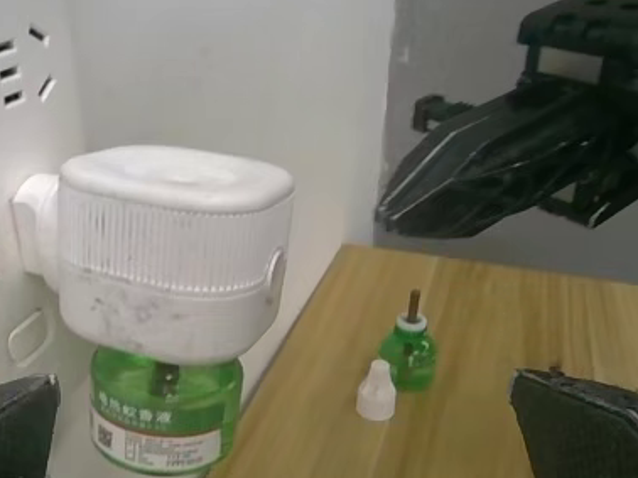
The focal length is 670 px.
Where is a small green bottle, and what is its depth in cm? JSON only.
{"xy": [407, 347], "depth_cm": 48.1}
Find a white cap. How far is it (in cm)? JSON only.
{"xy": [377, 394], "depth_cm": 45.7}
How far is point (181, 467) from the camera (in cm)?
20.3
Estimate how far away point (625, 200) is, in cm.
20.1
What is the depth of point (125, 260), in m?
0.17
